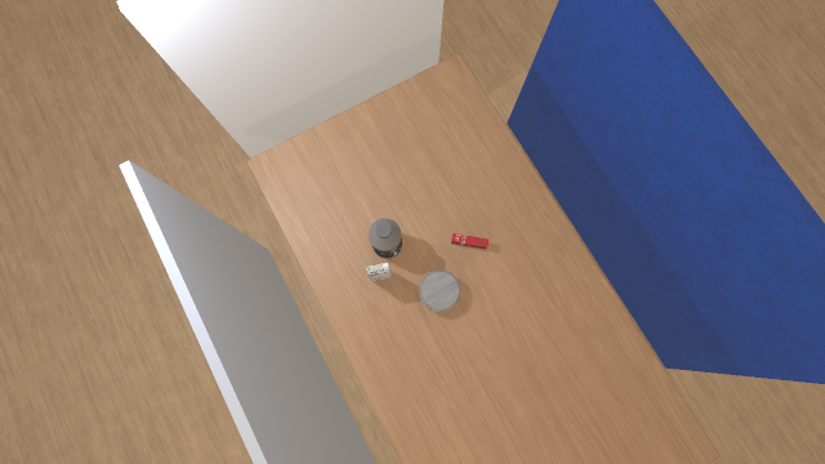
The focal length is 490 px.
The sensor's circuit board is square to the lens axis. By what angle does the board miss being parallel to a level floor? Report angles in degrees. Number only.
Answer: 13
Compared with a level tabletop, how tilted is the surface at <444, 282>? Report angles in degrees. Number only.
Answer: 0
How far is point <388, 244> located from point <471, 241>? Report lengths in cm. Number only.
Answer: 19
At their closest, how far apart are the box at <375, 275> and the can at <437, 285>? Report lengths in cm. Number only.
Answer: 6
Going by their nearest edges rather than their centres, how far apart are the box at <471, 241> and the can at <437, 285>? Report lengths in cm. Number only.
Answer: 7
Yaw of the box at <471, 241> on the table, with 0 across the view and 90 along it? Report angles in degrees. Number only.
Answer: 10
